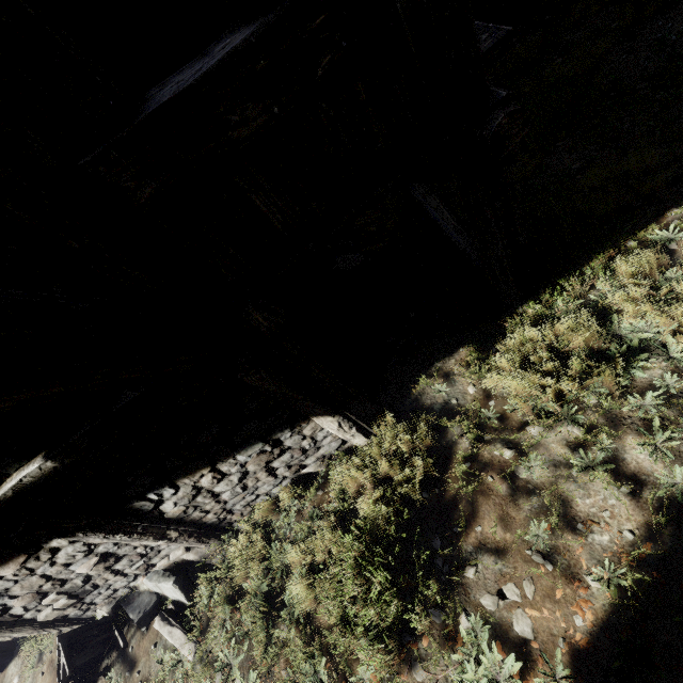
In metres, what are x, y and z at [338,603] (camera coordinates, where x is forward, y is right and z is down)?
(3.11, -0.02, 2.38)

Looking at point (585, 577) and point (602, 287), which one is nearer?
point (585, 577)

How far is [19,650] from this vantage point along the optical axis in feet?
18.1

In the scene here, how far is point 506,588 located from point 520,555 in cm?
26

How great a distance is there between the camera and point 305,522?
3723mm

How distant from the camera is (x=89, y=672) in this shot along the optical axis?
4.44 m

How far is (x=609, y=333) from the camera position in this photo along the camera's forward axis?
312 centimetres

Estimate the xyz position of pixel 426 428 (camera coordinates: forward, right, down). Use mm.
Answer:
(3525, 876, 898)

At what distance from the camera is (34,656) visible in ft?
17.0

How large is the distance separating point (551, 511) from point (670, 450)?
3.08ft

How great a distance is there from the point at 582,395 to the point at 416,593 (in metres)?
2.21

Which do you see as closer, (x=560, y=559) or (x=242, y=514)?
(x=560, y=559)

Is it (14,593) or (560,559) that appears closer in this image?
(560,559)

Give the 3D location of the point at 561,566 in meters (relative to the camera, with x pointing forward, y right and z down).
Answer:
(2.46, 1.59, 1.62)

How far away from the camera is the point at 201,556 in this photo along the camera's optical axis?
4281 mm

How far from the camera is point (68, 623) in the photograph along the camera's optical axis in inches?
182

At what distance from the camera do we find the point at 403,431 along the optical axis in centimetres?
365

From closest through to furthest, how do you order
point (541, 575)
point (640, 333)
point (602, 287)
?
point (541, 575)
point (640, 333)
point (602, 287)

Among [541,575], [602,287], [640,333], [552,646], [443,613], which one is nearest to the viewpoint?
[552,646]

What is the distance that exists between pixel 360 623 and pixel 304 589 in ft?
1.93

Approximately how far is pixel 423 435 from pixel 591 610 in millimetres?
1720

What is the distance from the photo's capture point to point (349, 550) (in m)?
3.33

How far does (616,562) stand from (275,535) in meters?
3.24
